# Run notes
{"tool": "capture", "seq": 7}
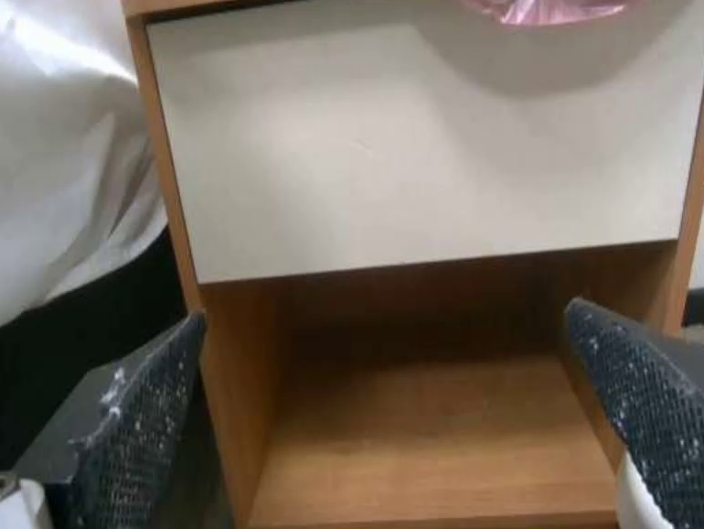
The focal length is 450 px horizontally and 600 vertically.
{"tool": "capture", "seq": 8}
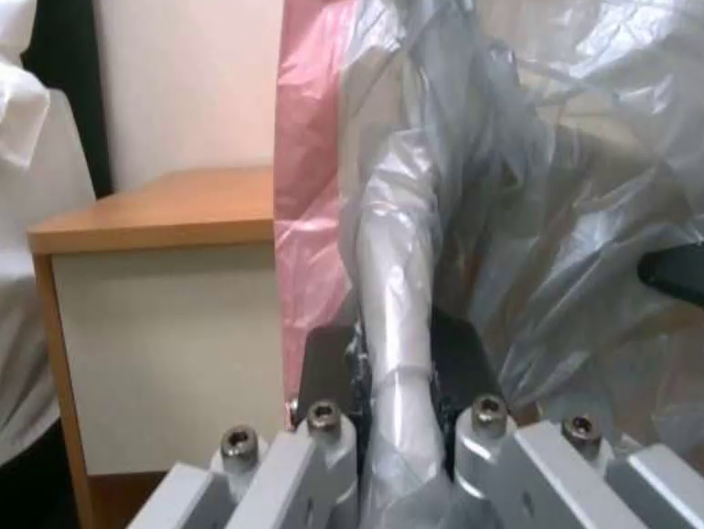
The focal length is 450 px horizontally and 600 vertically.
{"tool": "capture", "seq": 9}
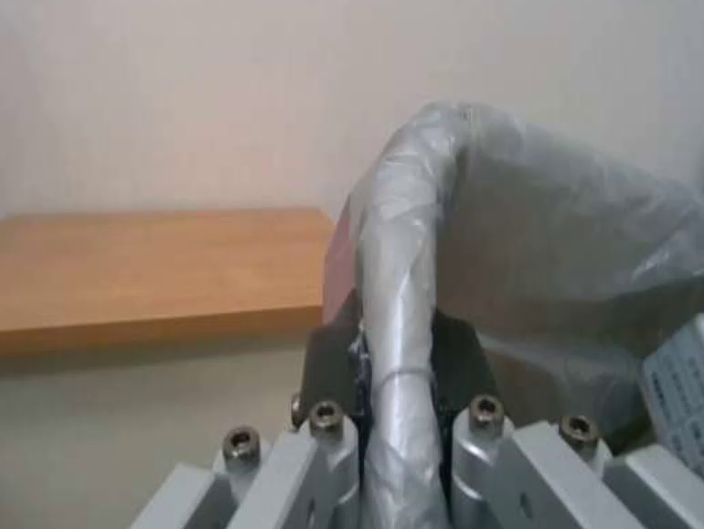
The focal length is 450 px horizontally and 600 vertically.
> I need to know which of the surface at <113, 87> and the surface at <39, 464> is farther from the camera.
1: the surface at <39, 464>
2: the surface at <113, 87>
2
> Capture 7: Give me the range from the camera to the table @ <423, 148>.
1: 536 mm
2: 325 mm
2
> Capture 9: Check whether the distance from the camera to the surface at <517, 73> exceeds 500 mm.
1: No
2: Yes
2
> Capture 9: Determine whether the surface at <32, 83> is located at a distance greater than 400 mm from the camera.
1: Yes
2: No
1
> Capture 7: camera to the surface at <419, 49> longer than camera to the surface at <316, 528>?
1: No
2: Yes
1
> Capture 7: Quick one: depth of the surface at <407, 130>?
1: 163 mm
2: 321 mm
2
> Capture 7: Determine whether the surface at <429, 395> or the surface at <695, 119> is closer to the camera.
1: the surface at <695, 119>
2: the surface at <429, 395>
1
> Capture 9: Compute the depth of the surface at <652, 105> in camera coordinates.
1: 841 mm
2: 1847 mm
1
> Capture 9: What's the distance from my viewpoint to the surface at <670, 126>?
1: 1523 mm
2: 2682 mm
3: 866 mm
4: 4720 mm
3
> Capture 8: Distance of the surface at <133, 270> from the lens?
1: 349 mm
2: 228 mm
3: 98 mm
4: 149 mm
1
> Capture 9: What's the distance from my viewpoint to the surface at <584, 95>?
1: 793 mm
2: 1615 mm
1
